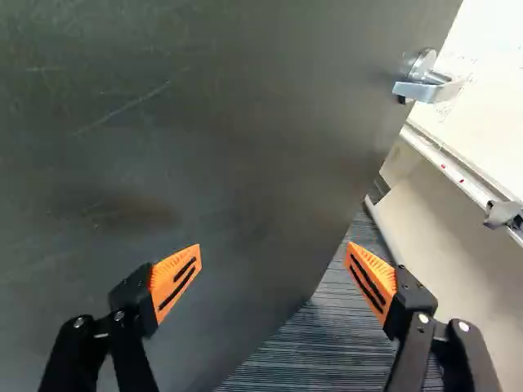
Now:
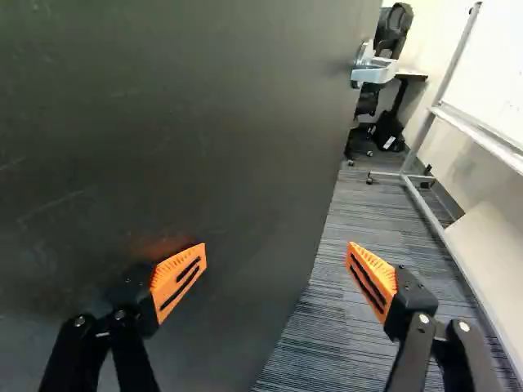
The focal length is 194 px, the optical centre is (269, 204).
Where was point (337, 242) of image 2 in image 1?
hidden
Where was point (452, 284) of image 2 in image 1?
[377, 248]
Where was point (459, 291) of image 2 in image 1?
[382, 253]
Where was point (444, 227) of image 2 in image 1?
[375, 204]
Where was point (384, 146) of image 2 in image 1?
hidden
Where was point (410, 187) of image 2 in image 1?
hidden
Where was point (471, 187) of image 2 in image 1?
[396, 169]
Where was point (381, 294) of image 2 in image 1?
on the gripper
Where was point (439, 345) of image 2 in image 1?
on the gripper
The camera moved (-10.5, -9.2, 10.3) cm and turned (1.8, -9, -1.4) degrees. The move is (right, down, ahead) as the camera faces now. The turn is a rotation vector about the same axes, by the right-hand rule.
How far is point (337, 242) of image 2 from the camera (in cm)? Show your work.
Match in image 1: hidden, so can't triangulate
Estimated depth ≈ 126.7 cm
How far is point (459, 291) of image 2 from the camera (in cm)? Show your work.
Match in image 1: (382, 253)
Lens distortion: too large to triangulate
Estimated depth ≈ 102.3 cm
